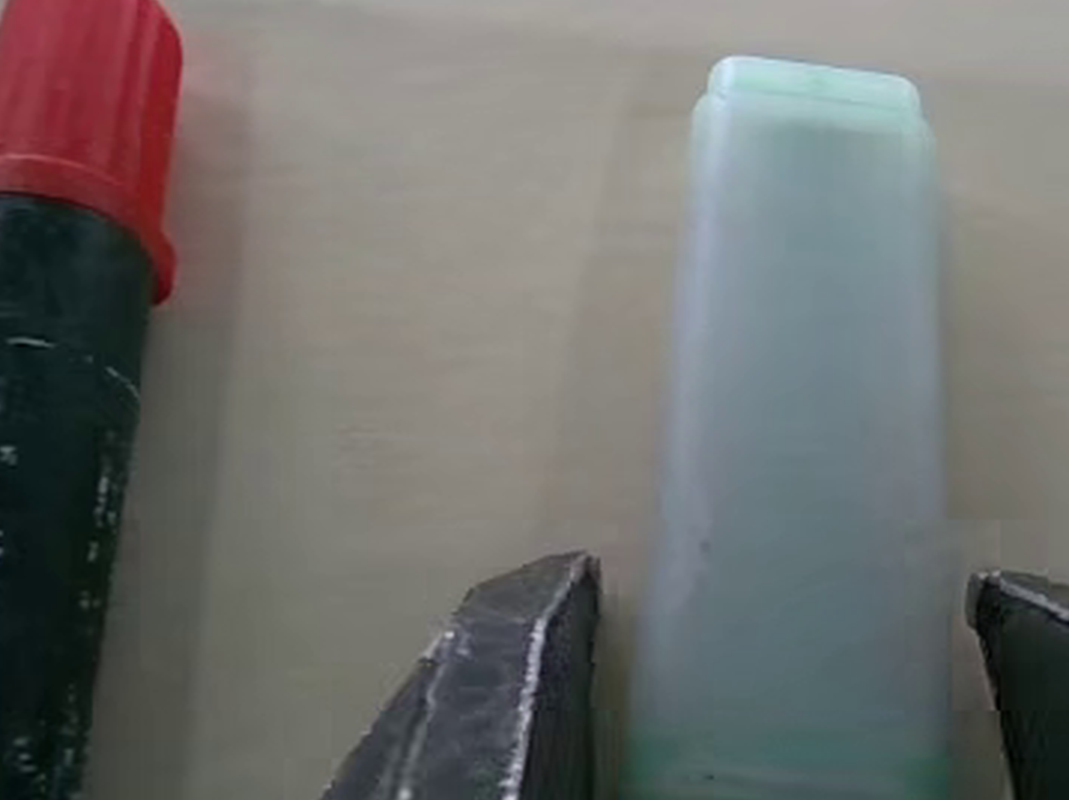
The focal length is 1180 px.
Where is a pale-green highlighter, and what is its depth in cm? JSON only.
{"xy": [789, 473], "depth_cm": 9.7}
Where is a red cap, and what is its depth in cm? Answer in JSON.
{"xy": [67, 70], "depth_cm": 10.6}
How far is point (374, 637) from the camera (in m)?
0.100
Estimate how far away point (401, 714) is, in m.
0.071
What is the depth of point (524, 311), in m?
0.117
